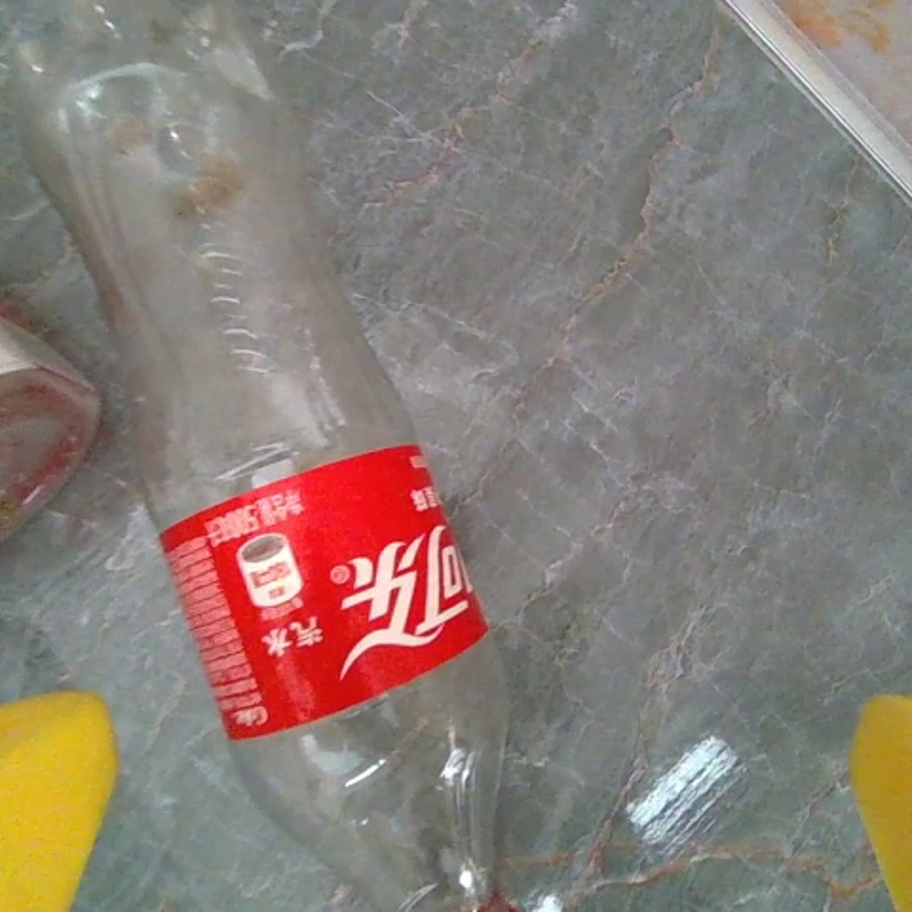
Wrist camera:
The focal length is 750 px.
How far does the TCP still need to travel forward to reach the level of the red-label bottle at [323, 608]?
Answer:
4.5 centimetres in the pointing direction.
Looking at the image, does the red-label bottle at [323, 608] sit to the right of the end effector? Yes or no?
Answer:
no
